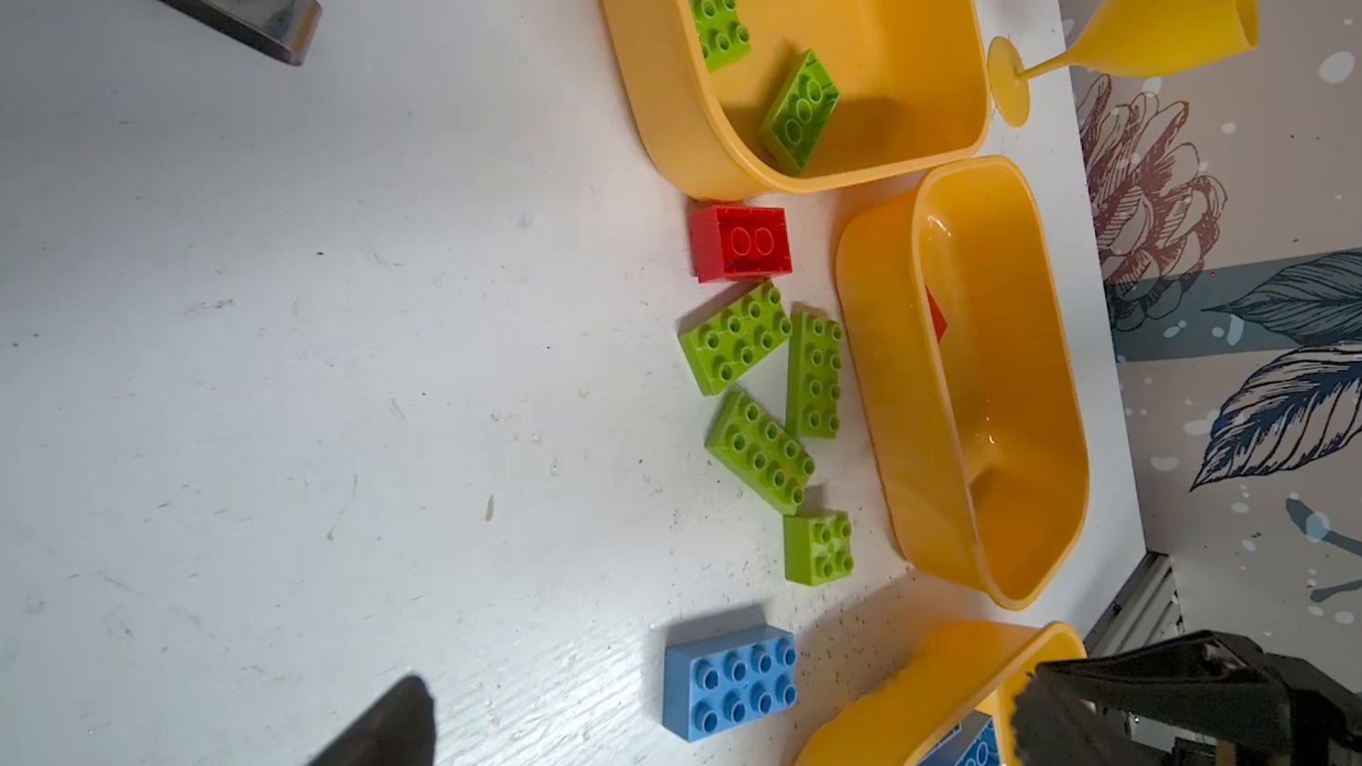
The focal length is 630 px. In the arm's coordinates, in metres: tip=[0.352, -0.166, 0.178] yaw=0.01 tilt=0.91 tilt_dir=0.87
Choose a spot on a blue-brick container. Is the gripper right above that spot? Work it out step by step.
Blue-brick container: at (840, 757)
Where the gripper would land: (411, 572)
Offset right in the picture ≈ 0.195 m
Offset up in the picture ≈ -0.098 m
Picture right, in the arm's axes = (cos(yaw), sin(yaw)) = (cos(0.01), sin(0.01)) = (1.000, 0.010)
Picture up, in the arm's axes = (-sin(yaw), cos(yaw)) = (-0.010, 1.000)
Move = offset right * picture right + offset up * picture up = 0.195 * (1.000, 0.010) + (-0.098) * (-0.010, 1.000) = (0.196, -0.096) m
Target = tip + move = (0.352, -0.166) + (0.196, -0.096) = (0.548, -0.262) m
Length of the move = sqrt(0.196^2 + (-0.096)^2) = 0.218 m
Lined up (within 0.02 m)? 0.218 >= 0.02, so no
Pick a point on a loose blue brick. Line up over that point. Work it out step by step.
Loose blue brick: at (729, 683)
Where the gripper would land: (411, 572)
Offset right in the picture ≈ 0.131 m
Offset up in the picture ≈ -0.055 m
Picture right, in the arm's axes = (cos(yaw), sin(yaw)) = (cos(0.01), sin(0.01)) = (1.000, 0.010)
Picture up, in the arm's axes = (-sin(yaw), cos(yaw)) = (-0.010, 1.000)
Move = offset right * picture right + offset up * picture up = 0.131 * (1.000, 0.010) + (-0.055) * (-0.010, 1.000) = (0.132, -0.054) m
Target = tip + move = (0.352, -0.166) + (0.132, -0.054) = (0.484, -0.220) m
Length of the move = sqrt(0.132^2 + (-0.054)^2) = 0.143 m
Already lined up (within 0.02 m)? 0.143 >= 0.02, so no
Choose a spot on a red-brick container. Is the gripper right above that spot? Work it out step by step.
Red-brick container: at (1020, 383)
Where the gripper would land: (411, 572)
Offset right in the picture ≈ 0.394 m
Offset up in the picture ≈ 0.088 m
Picture right, in the arm's axes = (cos(yaw), sin(yaw)) = (cos(0.01), sin(0.01)) = (1.000, 0.010)
Picture up, in the arm's axes = (-sin(yaw), cos(yaw)) = (-0.010, 1.000)
Move = offset right * picture right + offset up * picture up = 0.394 * (1.000, 0.010) + 0.088 * (-0.010, 1.000) = (0.393, 0.092) m
Target = tip + move = (0.352, -0.166) + (0.393, 0.092) = (0.745, -0.074) m
Length of the move = sqrt(0.393^2 + 0.092^2) = 0.404 m
Lined up (within 0.02 m)? 0.404 >= 0.02, so no
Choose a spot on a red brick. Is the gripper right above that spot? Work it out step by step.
Red brick: at (743, 244)
Where the gripper would land: (411, 572)
Offset right in the picture ≈ 0.134 m
Offset up in the picture ≈ 0.134 m
Picture right, in the arm's axes = (cos(yaw), sin(yaw)) = (cos(0.01), sin(0.01)) = (1.000, 0.010)
Picture up, in the arm's axes = (-sin(yaw), cos(yaw)) = (-0.010, 1.000)
Move = offset right * picture right + offset up * picture up = 0.134 * (1.000, 0.010) + 0.134 * (-0.010, 1.000) = (0.133, 0.135) m
Target = tip + move = (0.352, -0.166) + (0.133, 0.135) = (0.485, -0.031) m
Length of the move = sqrt(0.133^2 + 0.135^2) = 0.190 m
Lined up (within 0.02 m)? 0.190 >= 0.02, so no
